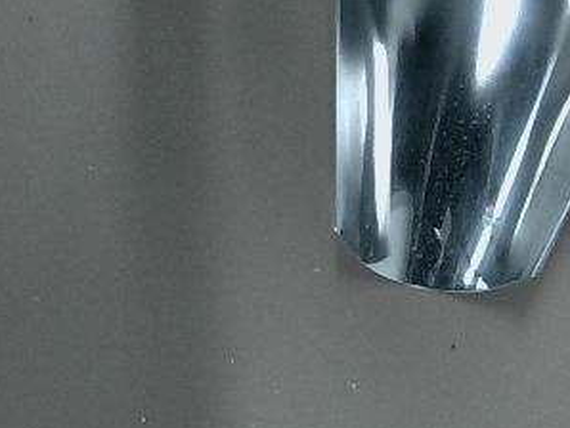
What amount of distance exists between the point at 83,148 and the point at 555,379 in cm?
18.4

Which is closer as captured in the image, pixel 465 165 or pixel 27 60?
pixel 465 165

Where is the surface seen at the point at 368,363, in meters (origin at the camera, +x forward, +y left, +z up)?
(0.307, -0.029, -0.053)

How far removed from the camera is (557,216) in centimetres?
29.1

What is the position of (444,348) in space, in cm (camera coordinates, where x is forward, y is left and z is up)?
(30.6, -5.6, -4.7)

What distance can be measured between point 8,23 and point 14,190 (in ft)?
0.188

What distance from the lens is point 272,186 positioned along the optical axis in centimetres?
31.2

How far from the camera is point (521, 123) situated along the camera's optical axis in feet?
0.952

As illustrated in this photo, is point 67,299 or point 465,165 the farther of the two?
point 67,299

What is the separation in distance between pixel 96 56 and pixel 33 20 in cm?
2.5

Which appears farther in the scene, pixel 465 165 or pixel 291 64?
pixel 291 64

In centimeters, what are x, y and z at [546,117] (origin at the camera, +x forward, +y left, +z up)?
(28.9, -8.5, 3.2)

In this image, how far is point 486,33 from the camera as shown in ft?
0.951

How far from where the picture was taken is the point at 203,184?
0.313 metres

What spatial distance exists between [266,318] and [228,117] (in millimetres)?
71

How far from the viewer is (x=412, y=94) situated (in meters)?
0.292

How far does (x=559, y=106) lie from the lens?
0.947ft

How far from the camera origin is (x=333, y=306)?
0.309 m

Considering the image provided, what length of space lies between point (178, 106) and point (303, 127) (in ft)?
0.144

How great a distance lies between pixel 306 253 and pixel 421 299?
0.143 ft

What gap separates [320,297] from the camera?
1.013 feet
